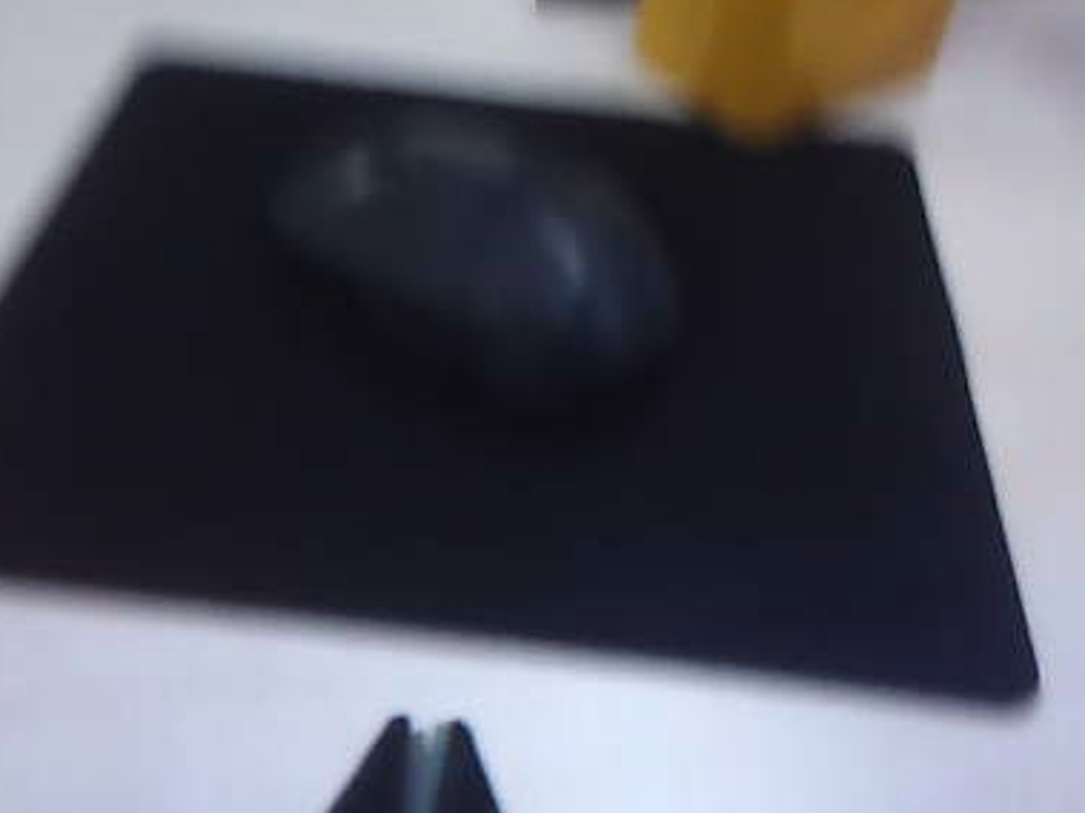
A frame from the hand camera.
Prompt: Please check if the black mouse near (493, 259)'s width goes beyond 3 cm.
Response: Yes

Prompt: So how long's the black mouse near (493, 259) (centimetres)? Roughly is fine. Tell me briefly.
Response: Maybe 9 cm.

